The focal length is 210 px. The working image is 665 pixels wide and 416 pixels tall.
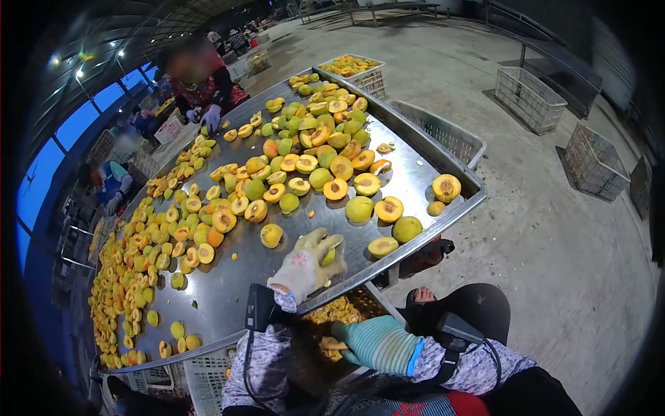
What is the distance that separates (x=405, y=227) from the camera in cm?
41.5

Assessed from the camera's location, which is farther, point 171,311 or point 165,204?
point 165,204

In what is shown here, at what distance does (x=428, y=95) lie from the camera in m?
1.306

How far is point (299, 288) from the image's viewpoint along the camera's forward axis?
33.3cm

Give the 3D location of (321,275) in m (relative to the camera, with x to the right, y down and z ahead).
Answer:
(-0.038, 0.110, 0.375)

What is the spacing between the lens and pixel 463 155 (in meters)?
0.804

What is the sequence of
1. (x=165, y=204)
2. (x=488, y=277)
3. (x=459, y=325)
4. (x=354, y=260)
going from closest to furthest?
(x=459, y=325)
(x=354, y=260)
(x=488, y=277)
(x=165, y=204)

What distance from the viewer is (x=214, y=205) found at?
0.567m

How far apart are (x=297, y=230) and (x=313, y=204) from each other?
7.6 cm

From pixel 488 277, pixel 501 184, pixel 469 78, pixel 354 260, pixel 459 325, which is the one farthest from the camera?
pixel 469 78

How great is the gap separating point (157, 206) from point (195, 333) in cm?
77.0

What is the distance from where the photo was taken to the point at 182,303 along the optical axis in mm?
476

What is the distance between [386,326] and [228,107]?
54.12 inches

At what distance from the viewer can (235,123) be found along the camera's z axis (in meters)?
0.955

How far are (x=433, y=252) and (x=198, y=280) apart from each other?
706 mm

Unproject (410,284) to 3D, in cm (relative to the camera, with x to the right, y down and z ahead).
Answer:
(25.9, 26.7, 75.8)

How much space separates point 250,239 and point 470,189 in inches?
22.12

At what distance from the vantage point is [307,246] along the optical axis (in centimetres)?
41.0

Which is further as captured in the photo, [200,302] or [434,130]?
[434,130]

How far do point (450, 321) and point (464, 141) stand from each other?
0.773 metres

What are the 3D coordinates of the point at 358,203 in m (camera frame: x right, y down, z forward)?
(0.034, -0.024, 0.472)

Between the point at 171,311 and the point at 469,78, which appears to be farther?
the point at 469,78

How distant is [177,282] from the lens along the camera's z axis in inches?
19.33
